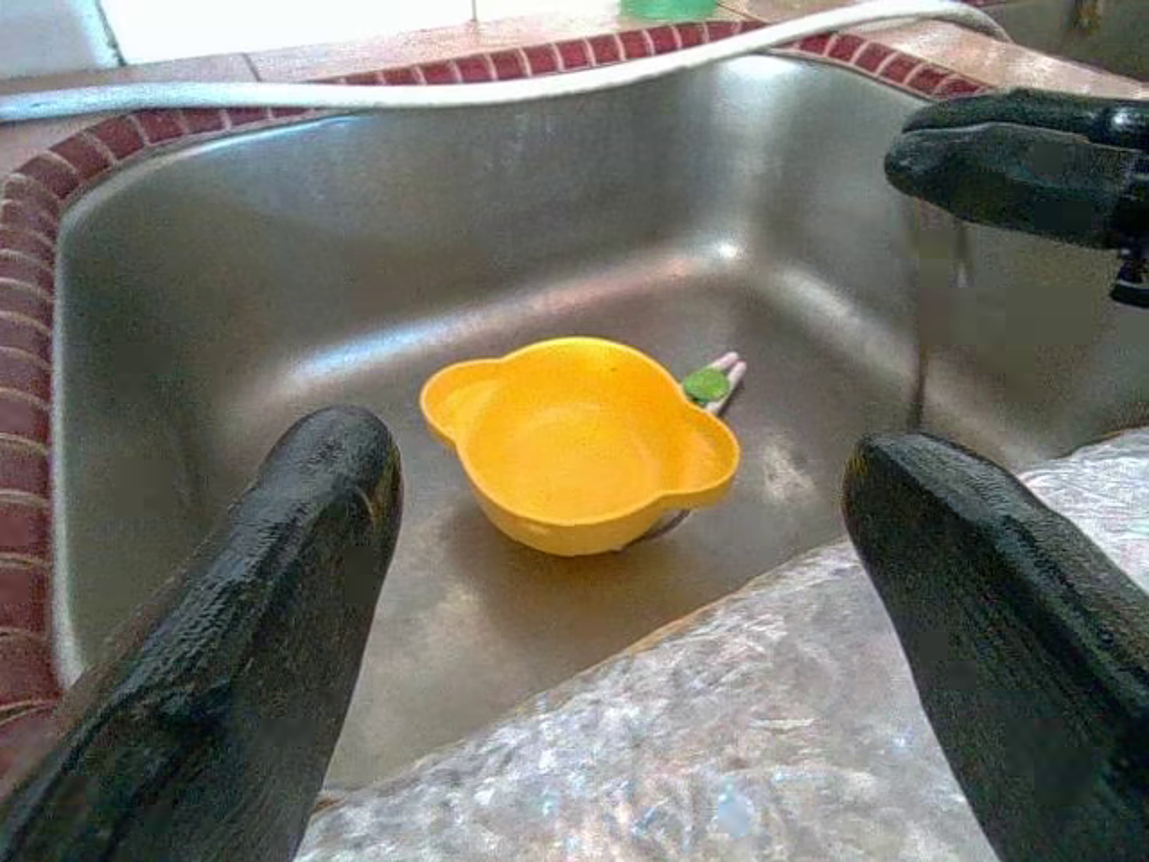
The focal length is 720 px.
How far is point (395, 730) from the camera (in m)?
0.281
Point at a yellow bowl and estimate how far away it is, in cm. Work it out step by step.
Pixel: (580, 440)
Opposite edges: (473, 489), (680, 385)
Apparent span = √((680 − 473)² + (489 − 385)²) = 232 px
Real span ≈ 11.0 cm
Distance from the camera = focal length × real span / apparent span = 720 × 11.0 / 232 = 34.1 cm
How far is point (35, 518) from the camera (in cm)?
16.3
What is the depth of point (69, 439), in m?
0.191
